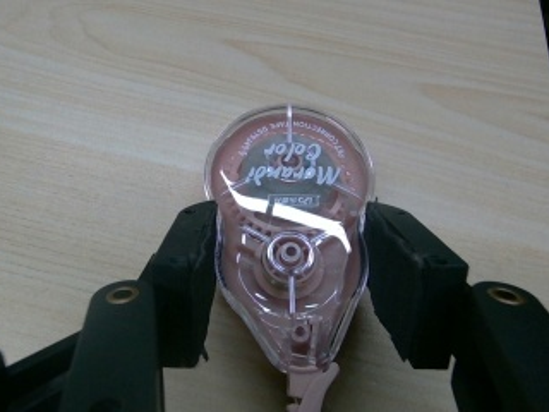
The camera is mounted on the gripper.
- farther from viewpoint the surface at 43,212 vs the surface at 170,349: surface at 43,212
- deeper object, the surface at 277,390 vs the surface at 477,112: surface at 477,112
- spatial distance the surface at 170,349 to the pink correction tape dispenser at pixel 289,232 (centimetres): 3.7
- range to the pink correction tape dispenser at pixel 289,232 (centimetres): 8.9
